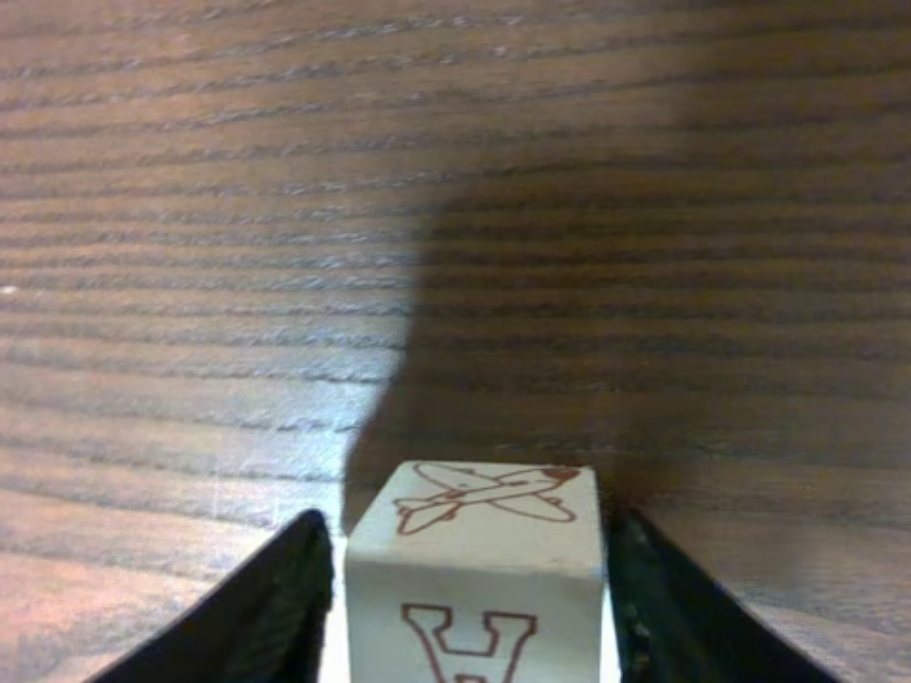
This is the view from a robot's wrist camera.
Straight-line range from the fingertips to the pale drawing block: 0.028 m.
